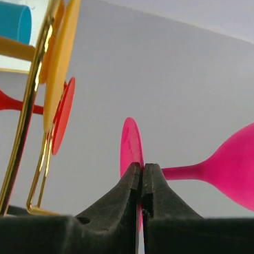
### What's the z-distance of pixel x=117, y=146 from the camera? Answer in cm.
75.4 centimetres

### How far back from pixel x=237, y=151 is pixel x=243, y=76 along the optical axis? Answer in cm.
67.7 centimetres

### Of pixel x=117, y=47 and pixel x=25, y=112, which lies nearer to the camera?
pixel x=25, y=112

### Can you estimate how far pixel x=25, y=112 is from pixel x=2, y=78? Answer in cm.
69.2 centimetres

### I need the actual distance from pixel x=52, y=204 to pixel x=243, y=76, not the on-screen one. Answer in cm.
68.8 centimetres

